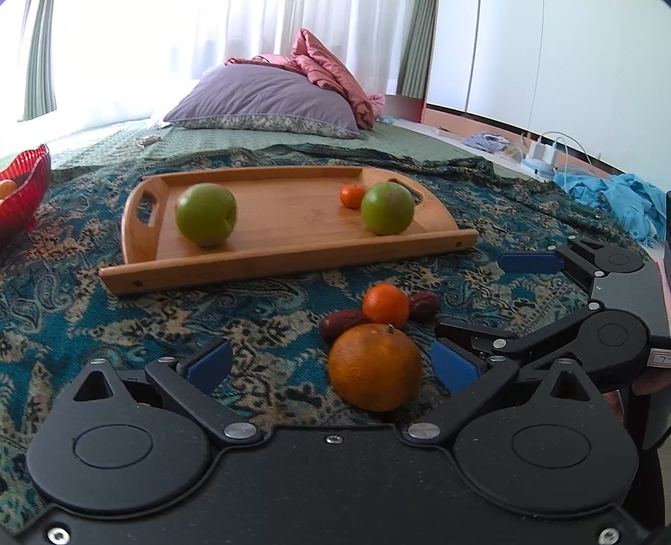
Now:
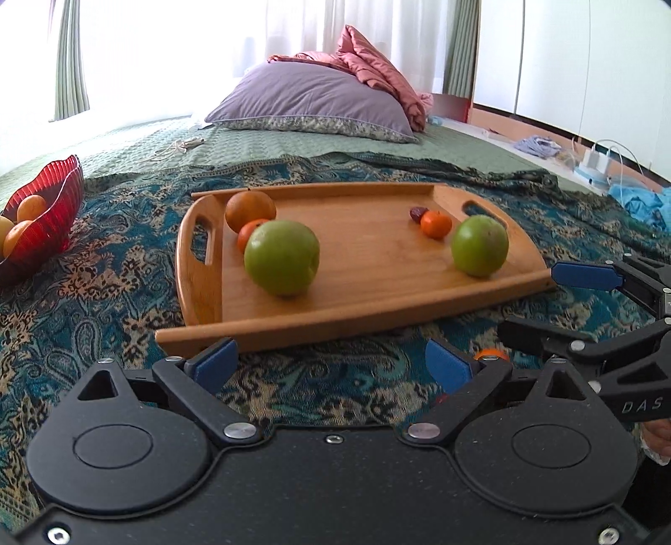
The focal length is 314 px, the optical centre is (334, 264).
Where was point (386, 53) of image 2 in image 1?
[339, 56]
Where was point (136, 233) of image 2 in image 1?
[94, 210]
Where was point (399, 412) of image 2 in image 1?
[291, 333]
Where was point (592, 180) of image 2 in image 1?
[538, 171]
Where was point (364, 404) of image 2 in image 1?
[261, 326]
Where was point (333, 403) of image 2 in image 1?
[235, 323]
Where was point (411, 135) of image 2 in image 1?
[356, 131]
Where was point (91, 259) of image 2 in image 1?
[55, 231]
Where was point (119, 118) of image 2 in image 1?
[84, 119]
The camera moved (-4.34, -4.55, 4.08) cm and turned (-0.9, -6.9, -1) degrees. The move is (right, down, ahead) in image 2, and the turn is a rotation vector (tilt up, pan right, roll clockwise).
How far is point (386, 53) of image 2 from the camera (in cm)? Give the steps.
Match in image 1: (339, 56)
Lens distortion: too large to triangulate
Estimated depth ≈ 147.0 cm
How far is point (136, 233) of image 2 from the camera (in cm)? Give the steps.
Match in image 1: (94, 210)
Lens distortion: too large to triangulate
Estimated depth ≈ 31.1 cm
